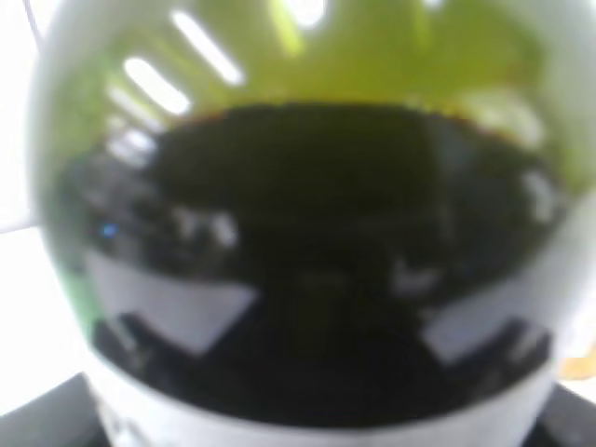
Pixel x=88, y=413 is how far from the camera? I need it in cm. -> 6.9 cm.
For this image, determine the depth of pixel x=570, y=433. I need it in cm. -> 6.3 cm.
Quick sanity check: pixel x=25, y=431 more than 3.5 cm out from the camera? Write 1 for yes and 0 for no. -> 1
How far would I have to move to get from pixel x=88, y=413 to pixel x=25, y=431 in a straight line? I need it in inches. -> 0.3 in.
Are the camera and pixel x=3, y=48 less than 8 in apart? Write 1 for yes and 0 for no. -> 0
